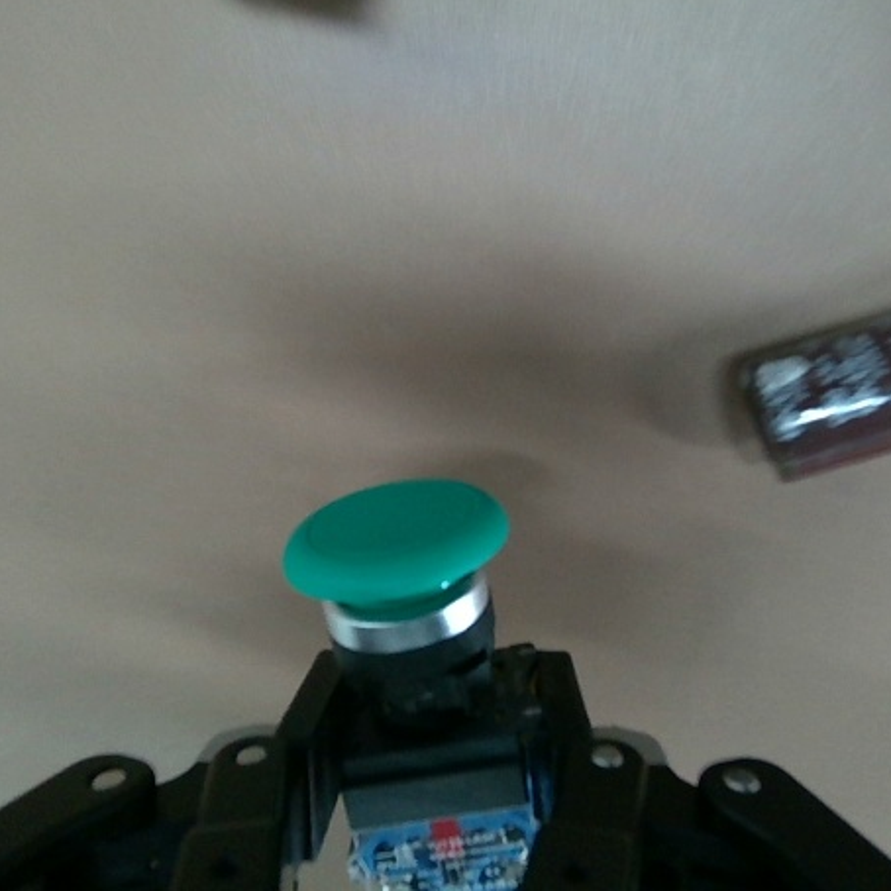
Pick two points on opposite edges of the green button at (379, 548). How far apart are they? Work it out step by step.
Physical span: about 4.0 cm
Edge pixels: (286, 577), (502, 512)
Span in pixels = sqrt((502 - 286)^2 + (577 - 512)^2) = 226 px
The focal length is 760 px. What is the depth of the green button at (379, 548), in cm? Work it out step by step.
Depth = focal length * physical span / span in pixels = 760 * 4.0 / 226 = 13.5 cm
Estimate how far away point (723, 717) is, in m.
0.218
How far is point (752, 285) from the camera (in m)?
0.177
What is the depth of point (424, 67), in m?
0.166
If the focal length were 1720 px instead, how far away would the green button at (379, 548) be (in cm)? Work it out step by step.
Depth = focal length * physical span / span in pixels = 1720 * 4.0 / 226 = 30.4 cm
